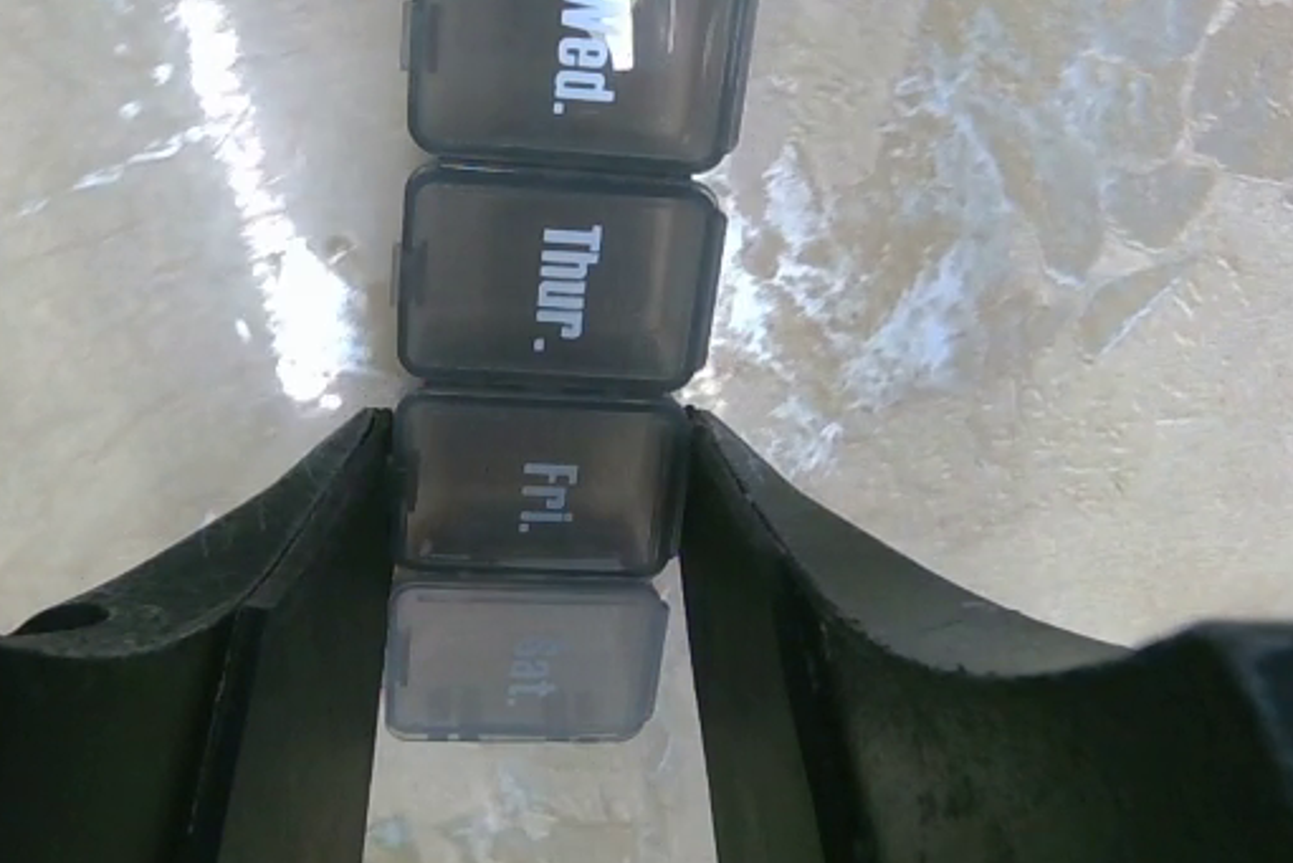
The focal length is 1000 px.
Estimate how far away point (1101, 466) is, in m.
0.18
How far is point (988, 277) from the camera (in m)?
0.17
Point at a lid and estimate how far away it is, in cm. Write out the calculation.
Location: (570, 41)
Edge pixels: (412, 28), (747, 59)
Size in the image = sqrt((747 - 412)^2 + (59 - 28)^2) = 336 px
Real size: about 3.9 cm
Distance from the camera = focal length * real size / size in the image = 1000 * 3.9 / 336 = 11.6 cm
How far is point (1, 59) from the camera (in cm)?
14.9
